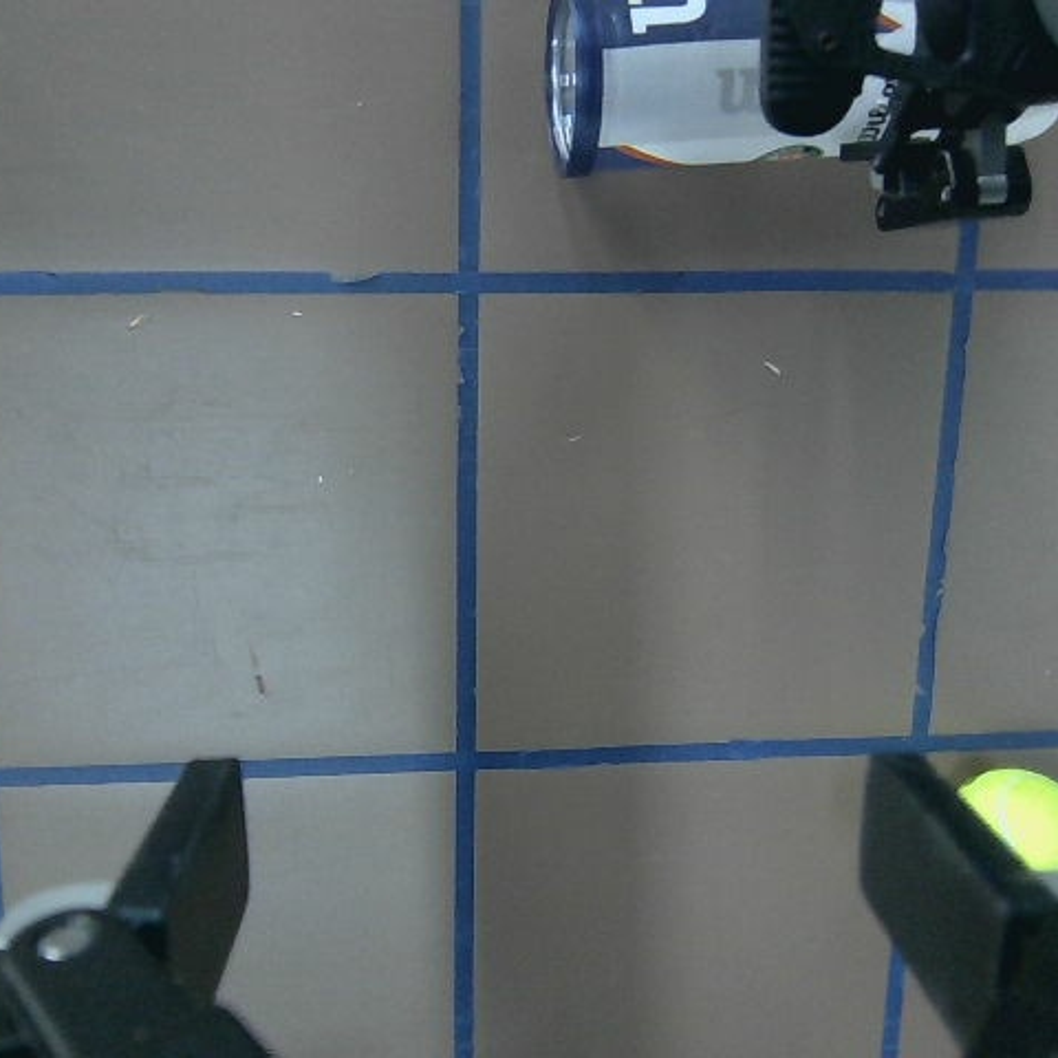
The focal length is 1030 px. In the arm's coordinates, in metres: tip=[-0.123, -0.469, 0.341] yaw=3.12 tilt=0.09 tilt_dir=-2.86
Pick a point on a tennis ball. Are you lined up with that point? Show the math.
Tennis ball: at (1030, 810)
Going straight down, the gripper lands at: (455, 480)
Gap right in the image ≈ 0.275 m
Gap up in the image ≈ -0.163 m
Image right, in the arm's axes = (cos(yaw), sin(yaw)) = (cos(3.12), sin(3.12)) = (-1.000, 0.022)
Image up, in the arm's axes = (-sin(yaw), cos(yaw)) = (-0.022, -1.000)
Move = gap right × image right + gap up × image up = 0.275 × (-1.000, 0.022) + (-0.163) × (-0.022, -1.000) = (-0.271, 0.169) m
Goal = tip + move = (-0.123, -0.469) + (-0.271, 0.169) = (-0.394, -0.300) m
Length of the move = √((-0.271)² + 0.169²) = 0.319 m
Lined up (within 0.02 m)? 0.319 ≥ 0.02, so no
